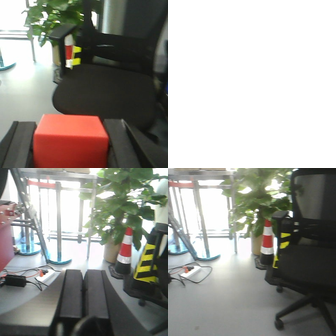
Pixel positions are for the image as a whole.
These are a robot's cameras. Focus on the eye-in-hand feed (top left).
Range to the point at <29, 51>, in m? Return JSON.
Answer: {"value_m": 2.37}
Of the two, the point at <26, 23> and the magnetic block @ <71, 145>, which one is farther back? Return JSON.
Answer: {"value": "point at <26, 23>"}
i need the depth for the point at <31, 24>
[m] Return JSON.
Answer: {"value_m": 1.89}
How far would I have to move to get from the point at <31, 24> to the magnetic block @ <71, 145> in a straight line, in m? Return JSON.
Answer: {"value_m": 1.95}
